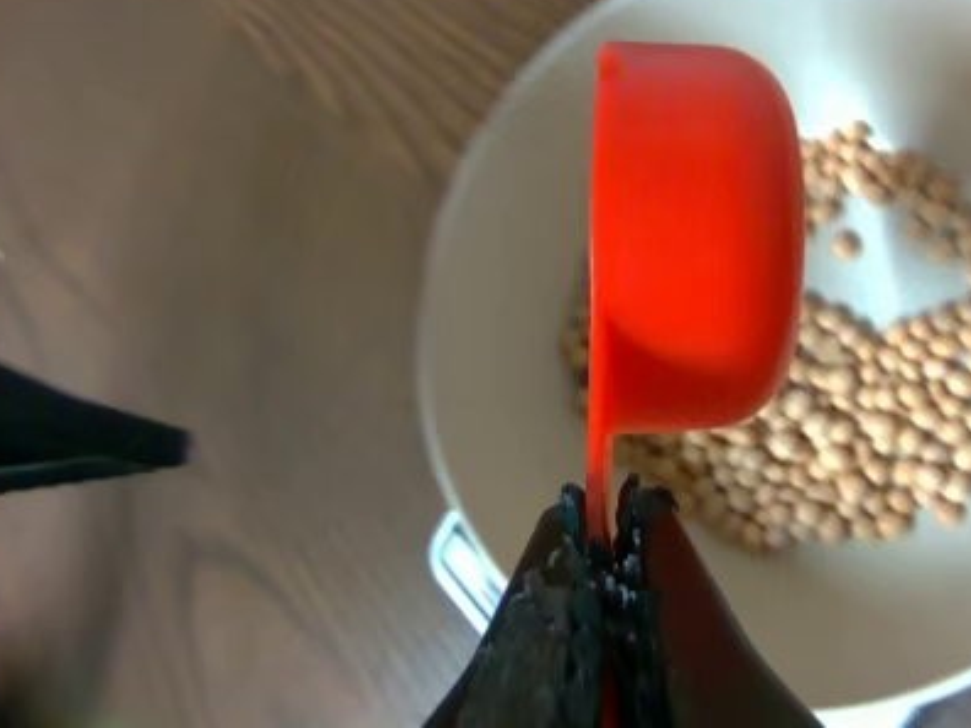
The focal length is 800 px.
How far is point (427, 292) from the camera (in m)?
0.208
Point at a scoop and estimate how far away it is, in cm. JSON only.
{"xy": [695, 199], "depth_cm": 9.5}
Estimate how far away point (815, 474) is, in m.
0.204
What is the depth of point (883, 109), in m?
0.211
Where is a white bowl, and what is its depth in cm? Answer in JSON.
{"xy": [913, 37], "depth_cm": 18.3}
